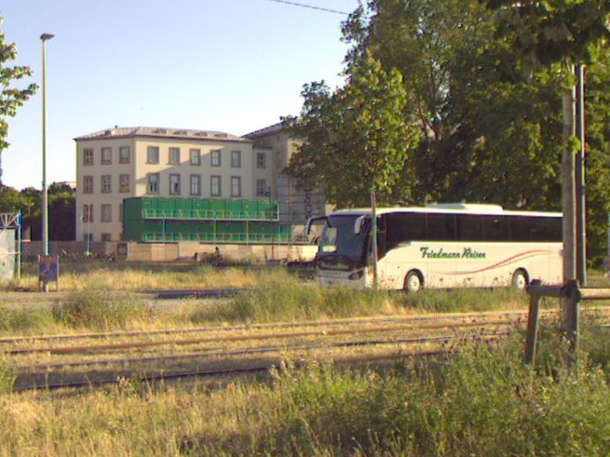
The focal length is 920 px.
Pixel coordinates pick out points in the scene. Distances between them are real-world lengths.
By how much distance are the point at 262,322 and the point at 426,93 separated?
51.3 meters

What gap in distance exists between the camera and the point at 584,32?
730cm

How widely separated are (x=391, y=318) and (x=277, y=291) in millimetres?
2435

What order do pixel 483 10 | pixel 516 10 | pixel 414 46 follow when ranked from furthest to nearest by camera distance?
pixel 414 46
pixel 483 10
pixel 516 10

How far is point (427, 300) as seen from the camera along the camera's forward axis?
21.0 m

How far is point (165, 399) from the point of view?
8090 millimetres

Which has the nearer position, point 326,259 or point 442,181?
point 326,259

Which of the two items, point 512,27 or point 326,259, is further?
point 326,259

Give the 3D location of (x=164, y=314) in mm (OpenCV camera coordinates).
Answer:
(-2799, 1631, 18037)

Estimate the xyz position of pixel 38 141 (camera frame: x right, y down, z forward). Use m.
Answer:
(-9.22, -2.89, 30.77)

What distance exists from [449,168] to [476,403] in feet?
178

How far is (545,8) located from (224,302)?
1381 centimetres

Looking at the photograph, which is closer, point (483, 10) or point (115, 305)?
point (483, 10)

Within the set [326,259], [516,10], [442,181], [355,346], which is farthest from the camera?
[442,181]

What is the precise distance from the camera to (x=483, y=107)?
2136 inches

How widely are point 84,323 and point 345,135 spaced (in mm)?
10242

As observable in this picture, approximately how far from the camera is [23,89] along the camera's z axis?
1647cm

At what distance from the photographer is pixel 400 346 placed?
12553mm

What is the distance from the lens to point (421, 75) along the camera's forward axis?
6846 cm

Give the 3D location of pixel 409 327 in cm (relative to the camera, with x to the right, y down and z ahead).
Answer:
(162, 155, 1560)

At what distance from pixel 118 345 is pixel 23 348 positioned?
131 cm

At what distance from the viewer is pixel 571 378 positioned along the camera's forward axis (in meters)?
6.79

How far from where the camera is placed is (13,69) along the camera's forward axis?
16893 millimetres
